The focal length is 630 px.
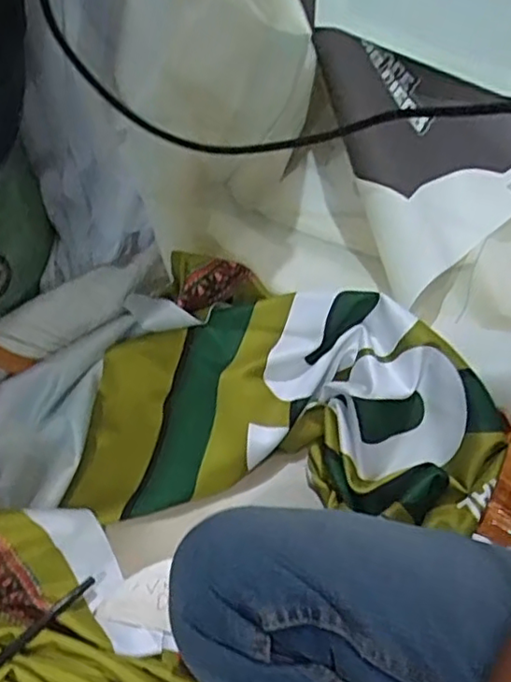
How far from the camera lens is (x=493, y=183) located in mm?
691

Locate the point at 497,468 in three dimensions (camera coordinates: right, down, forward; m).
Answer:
(0.200, 0.107, 0.519)

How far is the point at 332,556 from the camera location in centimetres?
36.3

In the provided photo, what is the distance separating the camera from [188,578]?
355 mm

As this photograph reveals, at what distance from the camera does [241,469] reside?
1.767 ft

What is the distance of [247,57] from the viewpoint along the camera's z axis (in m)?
0.50

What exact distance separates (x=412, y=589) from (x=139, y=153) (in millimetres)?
393

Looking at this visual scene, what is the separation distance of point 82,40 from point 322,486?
40.0 cm

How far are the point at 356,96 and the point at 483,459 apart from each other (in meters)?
0.41

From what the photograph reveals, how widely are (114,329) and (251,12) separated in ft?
0.87

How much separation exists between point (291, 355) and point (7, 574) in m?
0.31

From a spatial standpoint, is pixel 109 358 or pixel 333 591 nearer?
pixel 333 591

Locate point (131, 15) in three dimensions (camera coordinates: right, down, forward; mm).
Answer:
(-89, -223, 488)

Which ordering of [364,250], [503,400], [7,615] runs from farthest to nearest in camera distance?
[364,250], [503,400], [7,615]

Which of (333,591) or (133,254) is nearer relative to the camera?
(333,591)

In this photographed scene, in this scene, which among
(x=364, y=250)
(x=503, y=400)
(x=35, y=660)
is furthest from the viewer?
(x=364, y=250)

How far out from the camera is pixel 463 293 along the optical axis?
23.75 inches

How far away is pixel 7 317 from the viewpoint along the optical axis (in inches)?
21.46

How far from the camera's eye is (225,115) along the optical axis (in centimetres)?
53.6

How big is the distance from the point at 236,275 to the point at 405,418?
20.1 cm

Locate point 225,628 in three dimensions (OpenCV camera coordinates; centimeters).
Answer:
(-1.7, 16.6, 33.8)

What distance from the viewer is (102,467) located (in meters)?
0.55

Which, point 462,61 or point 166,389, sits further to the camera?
point 462,61
